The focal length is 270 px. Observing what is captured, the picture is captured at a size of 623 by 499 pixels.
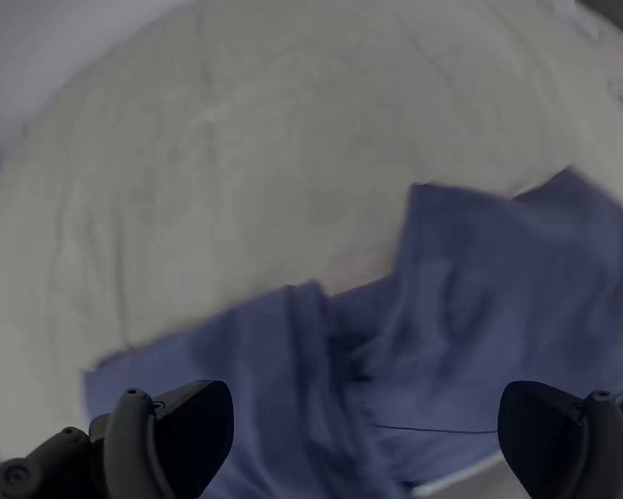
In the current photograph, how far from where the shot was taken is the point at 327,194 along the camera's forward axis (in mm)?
188

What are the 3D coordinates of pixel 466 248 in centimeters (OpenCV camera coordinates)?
(12.0, -0.1, 18.6)

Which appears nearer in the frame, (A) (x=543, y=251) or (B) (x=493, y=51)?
(A) (x=543, y=251)

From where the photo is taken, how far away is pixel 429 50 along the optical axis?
0.822 feet

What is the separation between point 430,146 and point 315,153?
0.100 metres

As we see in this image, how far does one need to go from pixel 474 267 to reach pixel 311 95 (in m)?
0.202

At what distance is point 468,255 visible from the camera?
0.185 m

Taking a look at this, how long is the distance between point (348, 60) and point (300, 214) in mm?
183

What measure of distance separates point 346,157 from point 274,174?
5.6 cm

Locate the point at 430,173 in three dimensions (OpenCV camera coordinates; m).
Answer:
(0.094, -0.062, 0.196)

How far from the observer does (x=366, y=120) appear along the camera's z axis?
209 mm

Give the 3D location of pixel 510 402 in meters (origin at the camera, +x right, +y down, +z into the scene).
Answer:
(0.068, 0.056, 0.067)

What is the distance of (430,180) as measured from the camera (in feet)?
0.638

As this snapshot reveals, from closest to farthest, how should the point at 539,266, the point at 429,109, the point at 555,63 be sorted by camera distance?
the point at 539,266 → the point at 429,109 → the point at 555,63

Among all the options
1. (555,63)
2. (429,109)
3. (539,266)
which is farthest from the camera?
(555,63)

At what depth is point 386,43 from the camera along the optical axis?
24.8cm

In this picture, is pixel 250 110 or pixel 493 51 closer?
pixel 250 110

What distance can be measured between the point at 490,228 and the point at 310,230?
0.480ft

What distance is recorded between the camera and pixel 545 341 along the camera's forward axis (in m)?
0.159

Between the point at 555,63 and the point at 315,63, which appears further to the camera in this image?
the point at 555,63

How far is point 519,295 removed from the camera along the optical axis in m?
0.171

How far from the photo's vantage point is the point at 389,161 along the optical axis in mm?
198

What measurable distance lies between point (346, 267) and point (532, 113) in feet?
1.045
